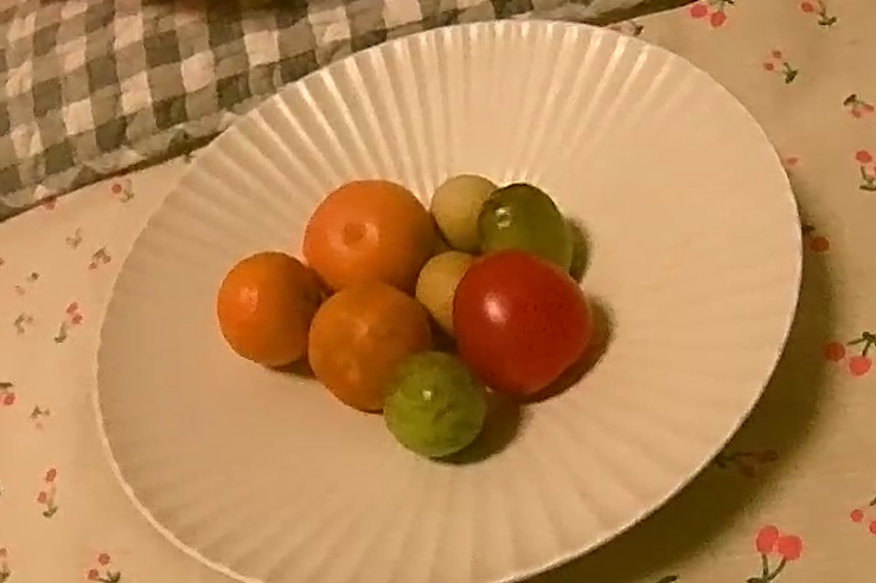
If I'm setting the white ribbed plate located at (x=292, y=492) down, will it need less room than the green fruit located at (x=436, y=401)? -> No
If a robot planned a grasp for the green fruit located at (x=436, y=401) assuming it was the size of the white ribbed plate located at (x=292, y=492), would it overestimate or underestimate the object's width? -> Overestimate
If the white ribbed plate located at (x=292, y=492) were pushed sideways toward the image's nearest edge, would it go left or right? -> Left
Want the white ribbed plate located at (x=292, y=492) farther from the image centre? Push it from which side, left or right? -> Right
